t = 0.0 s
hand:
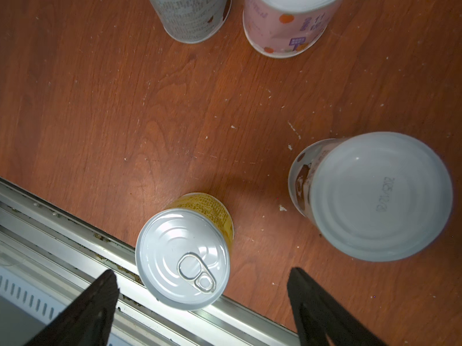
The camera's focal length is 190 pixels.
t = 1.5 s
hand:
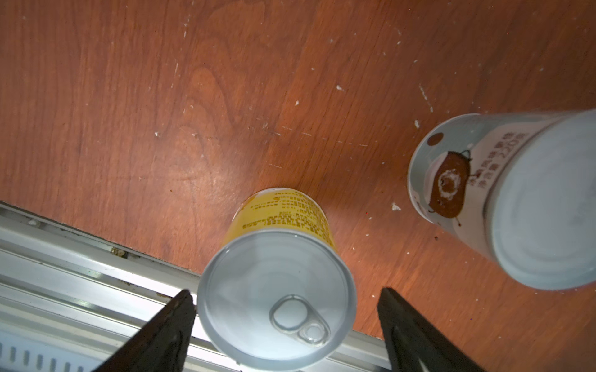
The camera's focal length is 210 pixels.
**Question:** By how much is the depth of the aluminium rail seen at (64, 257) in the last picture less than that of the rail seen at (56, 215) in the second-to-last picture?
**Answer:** 87 millimeters

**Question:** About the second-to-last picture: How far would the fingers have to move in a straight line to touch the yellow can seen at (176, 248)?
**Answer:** about 59 millimeters

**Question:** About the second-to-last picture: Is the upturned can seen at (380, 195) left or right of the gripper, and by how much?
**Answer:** right 112 millimeters

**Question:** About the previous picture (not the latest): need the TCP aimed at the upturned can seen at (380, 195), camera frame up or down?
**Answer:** up

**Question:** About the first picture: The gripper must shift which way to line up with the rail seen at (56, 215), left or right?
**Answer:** left

